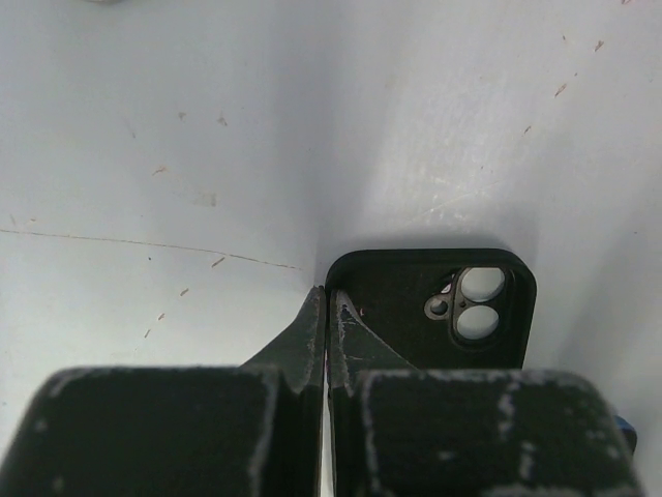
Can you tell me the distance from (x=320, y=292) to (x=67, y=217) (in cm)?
9.4

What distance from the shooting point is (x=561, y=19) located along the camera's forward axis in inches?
4.65

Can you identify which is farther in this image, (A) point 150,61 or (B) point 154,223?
(B) point 154,223

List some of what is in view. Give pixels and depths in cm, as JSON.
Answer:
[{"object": "black phone case", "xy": [398, 290], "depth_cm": 15.1}]

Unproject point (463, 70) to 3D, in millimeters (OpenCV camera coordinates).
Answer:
(40, -55, 124)

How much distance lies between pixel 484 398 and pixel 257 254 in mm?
124

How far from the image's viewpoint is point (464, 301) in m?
0.15

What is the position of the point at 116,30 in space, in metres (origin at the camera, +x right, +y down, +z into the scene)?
(-0.065, -0.065, 0.119)

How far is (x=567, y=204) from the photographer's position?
5.55 inches

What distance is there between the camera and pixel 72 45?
0.395 ft

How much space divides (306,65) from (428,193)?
0.06m

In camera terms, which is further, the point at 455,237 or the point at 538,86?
the point at 455,237

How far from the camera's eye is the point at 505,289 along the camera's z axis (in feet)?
0.51

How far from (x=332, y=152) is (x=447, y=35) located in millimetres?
49

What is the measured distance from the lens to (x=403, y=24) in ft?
0.39

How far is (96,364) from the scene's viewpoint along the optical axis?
0.560 feet

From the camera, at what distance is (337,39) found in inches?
4.73
